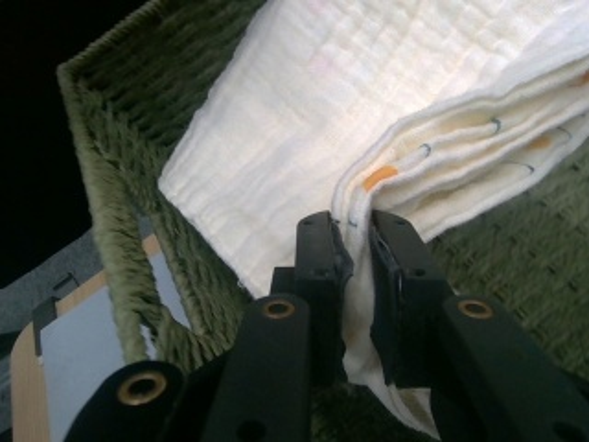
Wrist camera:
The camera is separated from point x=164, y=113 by 263 millimeters.
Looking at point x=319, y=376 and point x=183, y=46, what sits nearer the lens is point x=319, y=376.
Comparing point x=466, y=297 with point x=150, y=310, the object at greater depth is point x=150, y=310.
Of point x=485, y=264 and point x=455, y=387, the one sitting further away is point x=485, y=264.
